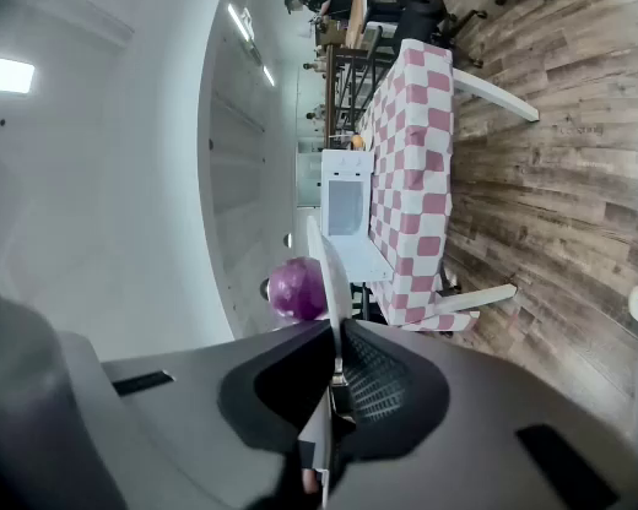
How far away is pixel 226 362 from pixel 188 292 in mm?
2456

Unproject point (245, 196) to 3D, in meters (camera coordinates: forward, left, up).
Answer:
(4.246, 1.789, 1.367)

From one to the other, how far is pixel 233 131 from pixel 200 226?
2.824 meters

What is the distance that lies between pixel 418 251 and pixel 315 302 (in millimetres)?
544

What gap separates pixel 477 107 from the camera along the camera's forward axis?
2.281 ft

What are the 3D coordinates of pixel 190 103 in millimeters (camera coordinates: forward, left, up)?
(1195, 1214, 1303)

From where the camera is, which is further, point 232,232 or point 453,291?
point 232,232

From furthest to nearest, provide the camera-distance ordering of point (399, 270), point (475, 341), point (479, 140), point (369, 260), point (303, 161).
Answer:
point (303, 161) > point (475, 341) > point (479, 140) > point (369, 260) > point (399, 270)

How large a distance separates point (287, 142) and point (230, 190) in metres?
2.448

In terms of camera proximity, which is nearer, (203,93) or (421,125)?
(421,125)

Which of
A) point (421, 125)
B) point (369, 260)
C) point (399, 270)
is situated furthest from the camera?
point (369, 260)

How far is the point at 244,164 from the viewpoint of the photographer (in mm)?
3932

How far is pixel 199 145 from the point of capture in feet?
4.531

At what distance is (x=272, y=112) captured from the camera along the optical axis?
14.284ft

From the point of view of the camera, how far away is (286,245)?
6.143 meters

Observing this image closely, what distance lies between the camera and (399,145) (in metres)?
0.507

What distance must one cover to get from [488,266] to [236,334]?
2.715m

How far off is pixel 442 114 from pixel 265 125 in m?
5.584

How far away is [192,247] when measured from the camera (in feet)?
5.739

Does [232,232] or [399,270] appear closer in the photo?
[399,270]

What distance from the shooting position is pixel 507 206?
688 mm

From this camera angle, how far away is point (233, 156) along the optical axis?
3462mm

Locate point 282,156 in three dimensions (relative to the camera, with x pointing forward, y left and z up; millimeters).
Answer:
(4917, 1111, 2830)
